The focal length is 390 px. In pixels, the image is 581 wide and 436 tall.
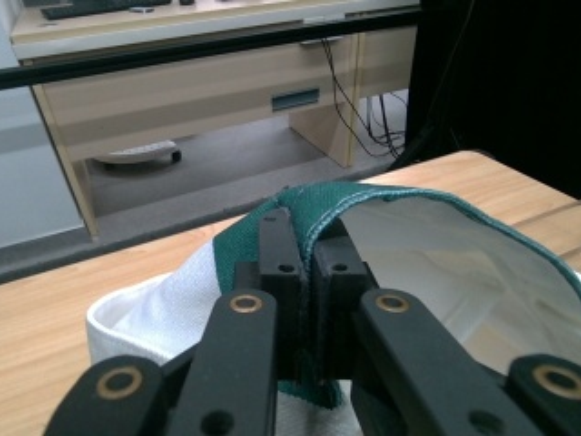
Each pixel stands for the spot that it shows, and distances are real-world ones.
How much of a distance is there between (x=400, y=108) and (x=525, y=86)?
566mm

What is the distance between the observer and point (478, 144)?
1680mm

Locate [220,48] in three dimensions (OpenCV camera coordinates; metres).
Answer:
(-0.188, -0.455, 1.035)

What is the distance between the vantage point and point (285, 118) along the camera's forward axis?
2.36 m

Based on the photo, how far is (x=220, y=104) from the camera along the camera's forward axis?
1461mm

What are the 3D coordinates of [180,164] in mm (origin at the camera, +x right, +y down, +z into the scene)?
(-552, -269, 1928)

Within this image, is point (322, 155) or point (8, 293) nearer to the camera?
point (8, 293)

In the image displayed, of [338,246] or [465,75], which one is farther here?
[465,75]

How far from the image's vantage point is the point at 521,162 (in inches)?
61.53

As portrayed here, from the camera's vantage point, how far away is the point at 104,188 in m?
1.75

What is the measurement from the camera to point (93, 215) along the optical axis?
1.51 metres

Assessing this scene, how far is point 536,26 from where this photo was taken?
1.37m

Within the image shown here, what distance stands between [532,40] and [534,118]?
0.26 meters

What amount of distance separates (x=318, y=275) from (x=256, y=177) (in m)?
1.75

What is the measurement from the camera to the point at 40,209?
4.285 feet

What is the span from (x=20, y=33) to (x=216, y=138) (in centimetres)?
117.8

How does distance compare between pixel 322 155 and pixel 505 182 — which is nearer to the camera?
pixel 505 182

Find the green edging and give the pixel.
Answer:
(344, 204)
